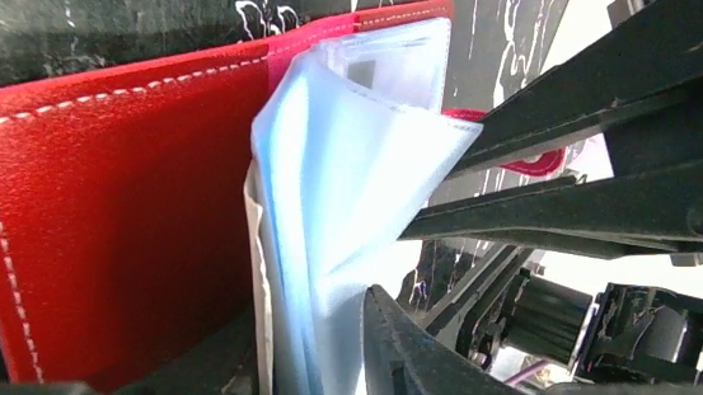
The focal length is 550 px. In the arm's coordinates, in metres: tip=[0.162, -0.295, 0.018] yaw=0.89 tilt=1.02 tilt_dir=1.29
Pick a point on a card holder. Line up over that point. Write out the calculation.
Card holder: pixel (97, 159)
Going straight down, the gripper lands at: (287, 279)
Error right in the image ≈ -0.052 m
Error up in the image ≈ 0.057 m
Image right, in the arm's axes = (cos(yaw), sin(yaw)) = (cos(0.89), sin(0.89)) = (0.629, 0.777)
Image up, in the arm's axes = (-sin(yaw), cos(yaw)) = (-0.777, 0.629)
Move = error right × image right + error up × image up = -0.052 × (0.629, 0.777) + 0.057 × (-0.777, 0.629) = (-0.077, -0.005) m
Goal = tip + move = (0.162, -0.295) + (-0.077, -0.005) = (0.085, -0.300) m
Length of the move = √((-0.077)² + (-0.005)²) = 0.077 m
Lined up to begin with (within 0.02 m)? 0.077 ≥ 0.02, so no
